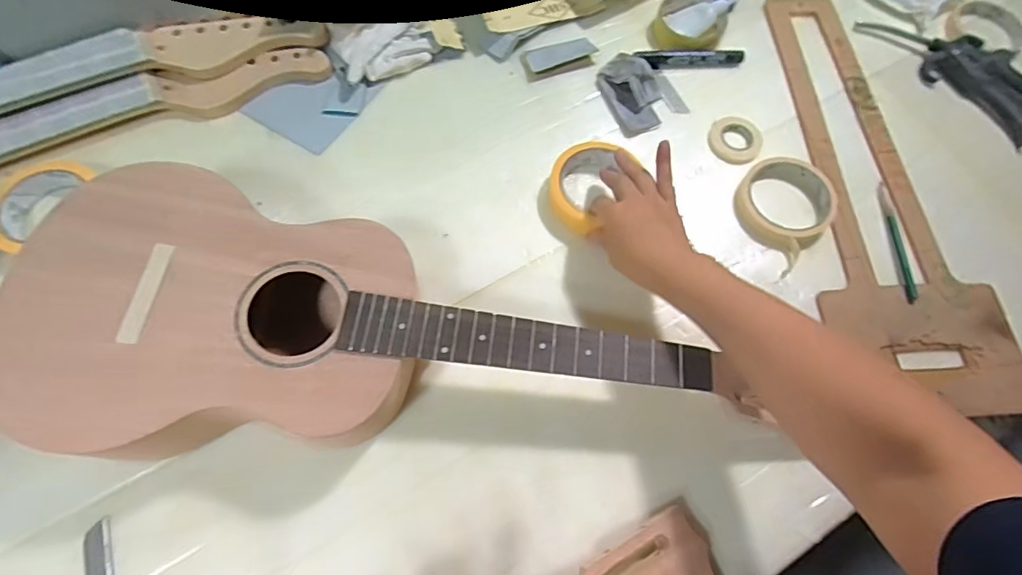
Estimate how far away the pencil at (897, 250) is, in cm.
52.5
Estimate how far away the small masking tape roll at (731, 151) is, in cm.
56.4
